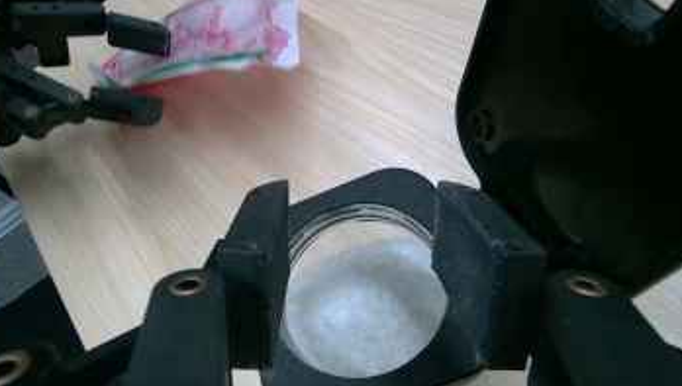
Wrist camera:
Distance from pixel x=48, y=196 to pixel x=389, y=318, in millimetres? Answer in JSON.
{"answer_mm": 280}
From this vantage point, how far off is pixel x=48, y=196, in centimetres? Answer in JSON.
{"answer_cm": 30}
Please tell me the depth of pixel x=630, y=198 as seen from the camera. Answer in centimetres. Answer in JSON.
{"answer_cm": 9}
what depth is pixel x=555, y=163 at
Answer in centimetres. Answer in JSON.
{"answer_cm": 11}
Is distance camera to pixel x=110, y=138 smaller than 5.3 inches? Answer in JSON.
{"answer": false}
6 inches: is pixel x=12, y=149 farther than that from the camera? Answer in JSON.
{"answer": true}
